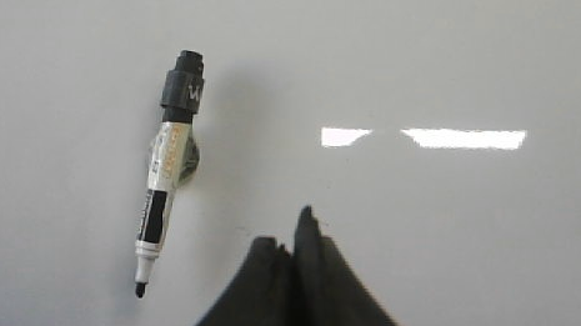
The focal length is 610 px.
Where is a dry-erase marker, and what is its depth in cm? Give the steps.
Pixel: (166, 172)
Opposite edges: (159, 254), (191, 51)
Apparent size = sqrt((191 - 159)^2 + (254 - 51)^2) = 206 px
Actual size ≈ 11.4 cm
Depth = focal length * actual size / apparent size = 610 * 11.4 / 206 = 33.8 cm
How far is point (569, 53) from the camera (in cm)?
37.3
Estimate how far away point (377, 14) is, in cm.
37.4
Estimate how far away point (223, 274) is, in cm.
35.8
